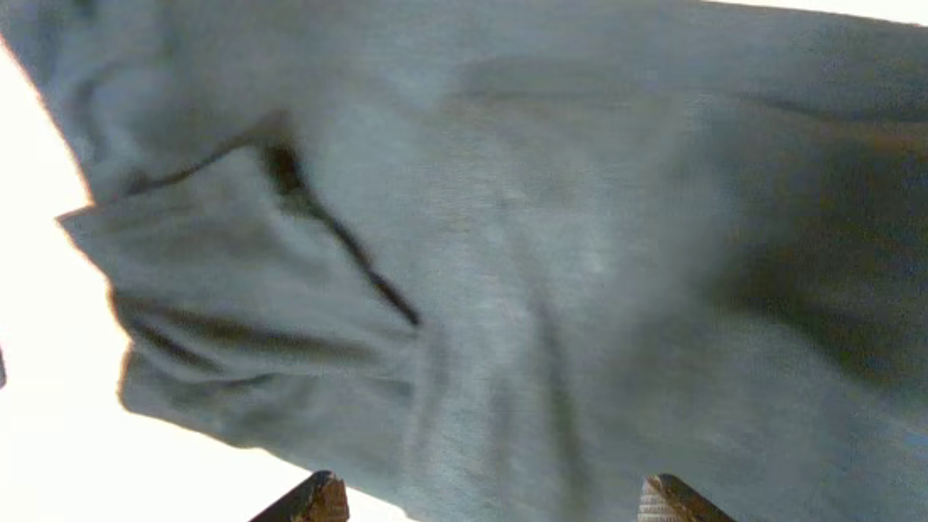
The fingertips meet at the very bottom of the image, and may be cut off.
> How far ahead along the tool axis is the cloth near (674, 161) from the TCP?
83 millimetres.
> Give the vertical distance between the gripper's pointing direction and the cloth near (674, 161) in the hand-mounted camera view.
Up 44 millimetres.
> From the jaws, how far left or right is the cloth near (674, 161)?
Right 50 millimetres.
